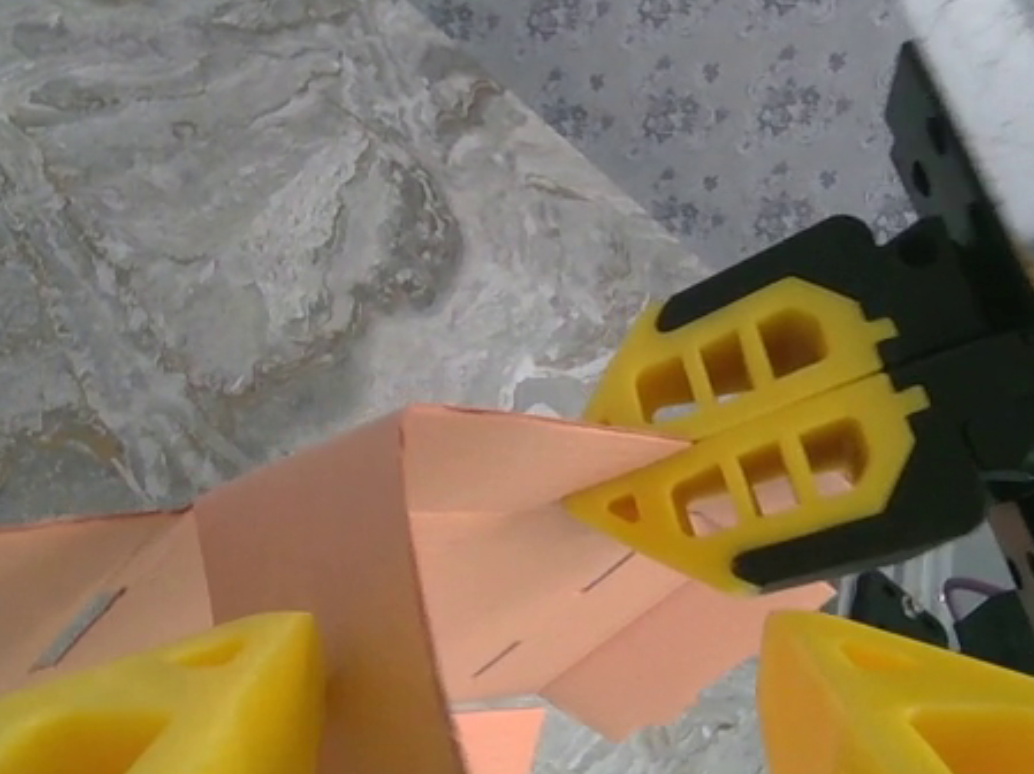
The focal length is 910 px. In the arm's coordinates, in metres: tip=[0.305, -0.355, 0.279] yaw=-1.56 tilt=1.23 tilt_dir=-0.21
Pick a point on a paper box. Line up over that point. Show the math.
Paper box: at (452, 514)
Spot straight below the gripper: below the picture
Gap right in the picture ~ 0.010 m
Gap up in the picture ~ 0.042 m
Picture right, in the arm's axes = (cos(yaw), sin(yaw)) = (cos(-1.56), sin(-1.56)) = (0.011, -1.000)
Picture up, in the arm's axes = (-sin(yaw), cos(yaw)) = (1.000, 0.011)
Move = gap right * picture right + gap up * picture up = 0.010 * (0.011, -1.000) + 0.042 * (1.000, 0.011) = (0.042, -0.010) m
New position = tip + move = (0.305, -0.355) + (0.042, -0.010) = (0.347, -0.365) m
Length of the move = sqrt(0.042**2 + (-0.010)**2) = 0.043 m
Lined up before the move (within 0.02 m)? 0.043 >= 0.02, so no
